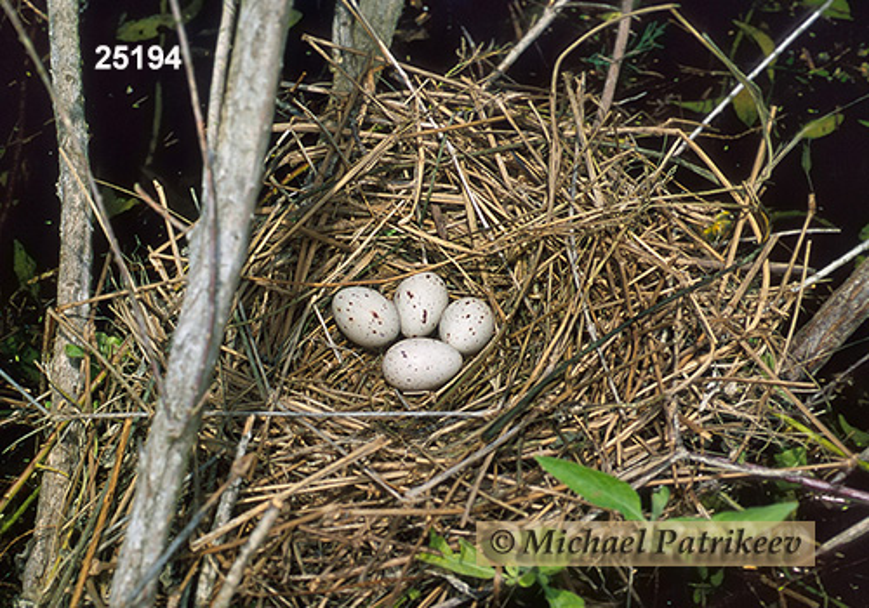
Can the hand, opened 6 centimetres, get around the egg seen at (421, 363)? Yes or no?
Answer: Yes
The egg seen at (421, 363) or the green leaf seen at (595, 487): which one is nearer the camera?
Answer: The green leaf
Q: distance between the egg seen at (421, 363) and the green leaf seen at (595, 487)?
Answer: 179 millimetres
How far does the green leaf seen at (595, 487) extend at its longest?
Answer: 53 millimetres
